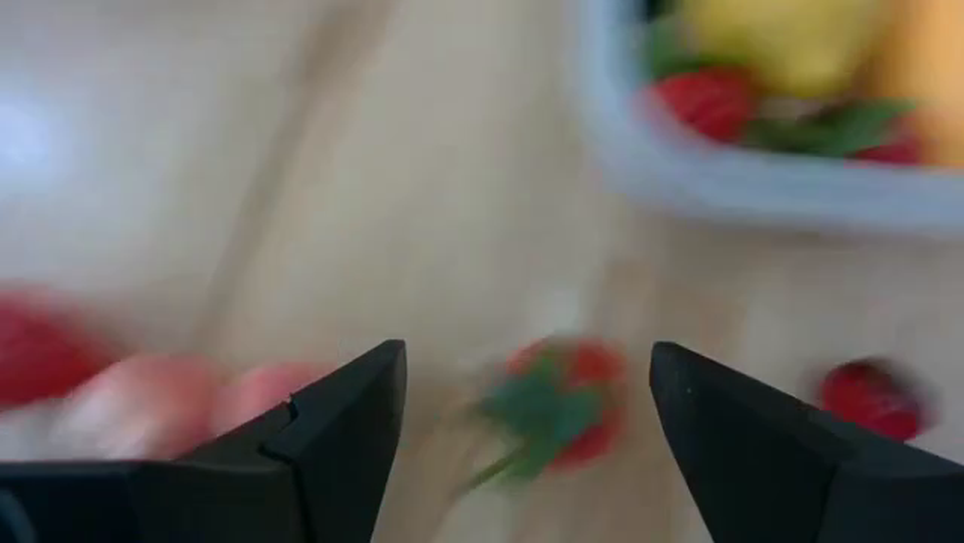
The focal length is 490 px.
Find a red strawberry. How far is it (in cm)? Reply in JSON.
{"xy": [708, 95], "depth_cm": 13.2}
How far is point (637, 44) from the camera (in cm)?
13.9
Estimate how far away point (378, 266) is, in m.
0.147
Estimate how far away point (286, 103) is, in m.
0.154
